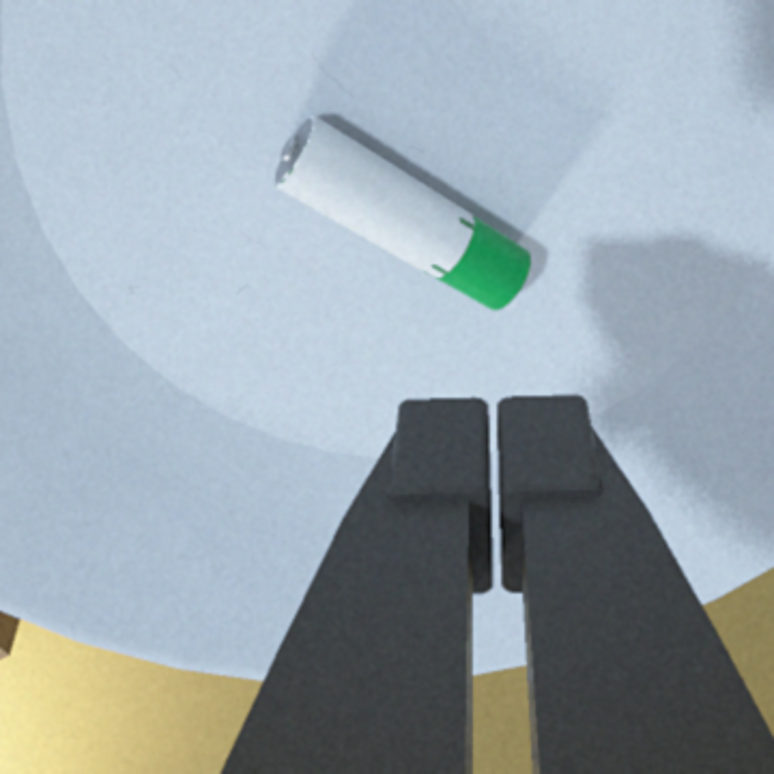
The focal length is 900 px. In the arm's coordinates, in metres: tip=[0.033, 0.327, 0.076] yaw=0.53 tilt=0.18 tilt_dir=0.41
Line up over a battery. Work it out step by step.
Battery: at (400, 213)
Going straight down, the gripper lands at: (420, 210)
Error right in the image: about -0.004 m
Error up in the image: about 0.000 m
Image right, in the arm's axes = (cos(yaw), sin(yaw)) = (cos(0.53), sin(0.53)) = (0.863, 0.506)
Image up, in the arm's axes = (-sin(yaw), cos(yaw)) = (-0.506, 0.863)
Move = error right * image right + error up * image up = -0.004 * (0.863, 0.506) + 0.000 * (-0.506, 0.863) = (-0.003, -0.002) m
New position = tip + move = (0.033, 0.327) + (-0.003, -0.002) = (0.030, 0.325) m
Length of the move = sqrt((-0.003)^2 + (-0.002)^2) = 0.004 m
Lined up before the move (within 0.02 m)? 0.004 < 0.02, so yes
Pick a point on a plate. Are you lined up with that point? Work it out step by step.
Plate: at (250, 357)
Going straight down, the gripper lands at: (420, 210)
Error right in the image: about -0.037 m
Error up in the image: about -0.035 m
Image right, in the arm's axes = (cos(yaw), sin(yaw)) = (cos(0.53), sin(0.53)) = (0.863, 0.506)
Image up, in the arm's axes = (-sin(yaw), cos(yaw)) = (-0.506, 0.863)
Move = error right * image right + error up * image up = -0.037 * (0.863, 0.506) + (-0.035) * (-0.506, 0.863) = (-0.014, -0.049) m
New position = tip + move = (0.033, 0.327) + (-0.014, -0.049) = (0.019, 0.278) m
Length of the move = sqrt((-0.014)^2 + (-0.049)^2) = 0.051 m
Lined up (within 0.02 m)? 0.051 >= 0.02, so no
